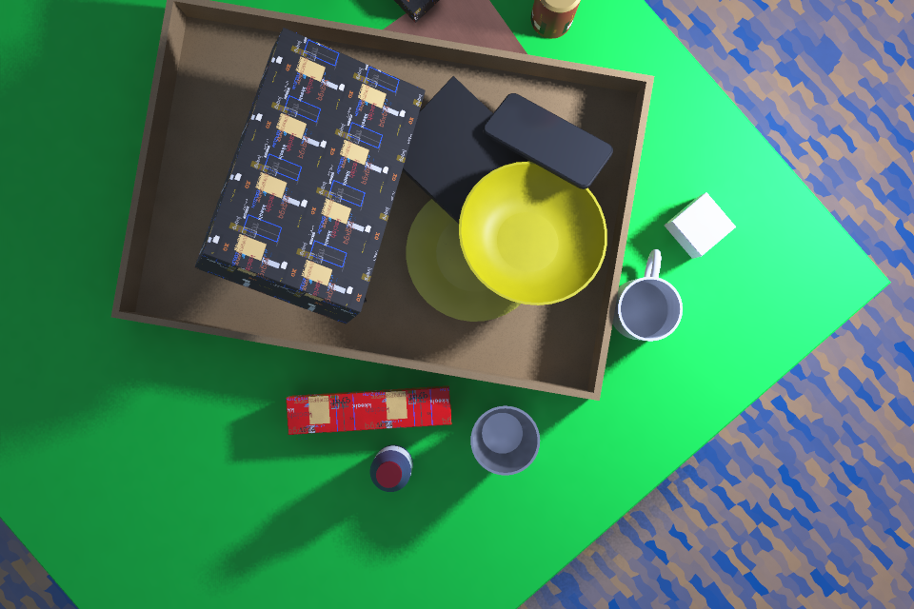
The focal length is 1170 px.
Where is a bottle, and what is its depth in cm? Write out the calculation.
Position in the image: (391, 468)
Opposite edges: (374, 459), (409, 477)
Apparent size = √((409 - 374)² + (477 - 459)²) = 39 px
Physical size ≈ 4.7 cm
Distance = focal length · physical size / apparent size = 1170 · 4.7 / 39 = 141.0 cm
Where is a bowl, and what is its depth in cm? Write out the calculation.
Position in the image: (532, 234)
Opposite edges: (464, 204), (599, 268)
Apparent size = √((599 - 464)² + (268 - 204)²) = 149 px
Physical size ≈ 17.9 cm
Distance = focal length · physical size / apparent size = 1170 · 17.9 / 149 = 140.6 cm
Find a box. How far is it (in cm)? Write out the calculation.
Position in the image: (312, 179)
Opposite edges: (274, 297), (358, 61)
Apparent size = √((358 - 274)² + (297 - 61)²) = 251 px
Physical size ≈ 30.4 cm
Distance = focal length · physical size / apparent size = 1170 · 30.4 / 251 = 141.7 cm
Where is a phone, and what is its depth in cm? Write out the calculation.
Position in the image: (547, 141)
Opposite edges: (495, 111), (600, 169)
Apparent size = √((600 - 495)² + (169 - 111)²) = 120 px
Physical size ≈ 15.0 cm
Distance = focal length · physical size / apparent size = 1170 · 15.0 / 120 = 146.2 cm
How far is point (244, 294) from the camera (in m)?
1.485
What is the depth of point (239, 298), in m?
1.485
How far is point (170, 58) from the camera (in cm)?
144.9
